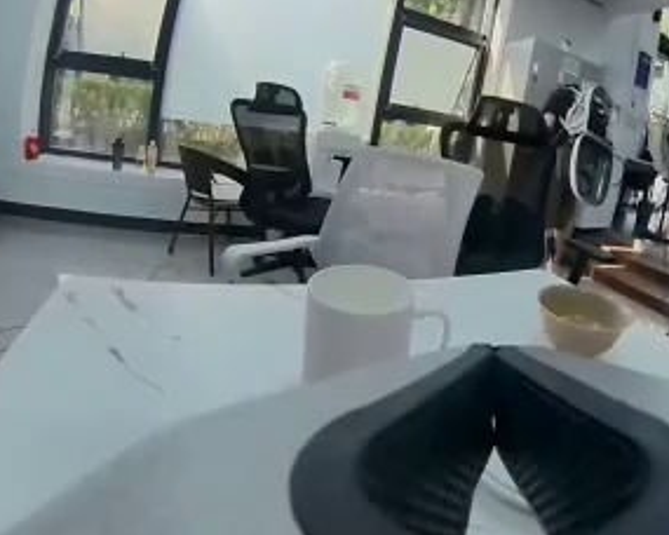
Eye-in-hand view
- What's the distance to the point at (311,163) from the camera position? A rough figure will do.
- 2.3 m
- How far is the point at (308,156) away from the white mug @ (367,322)? A rough figure will do.
- 2.2 m
- Which has more distance from the camera: the point at (515,212) or the white mug @ (367,322)?
- the point at (515,212)
- For this image, determine the depth of the point at (214,240). A rough figure will do.
- 2.7 m
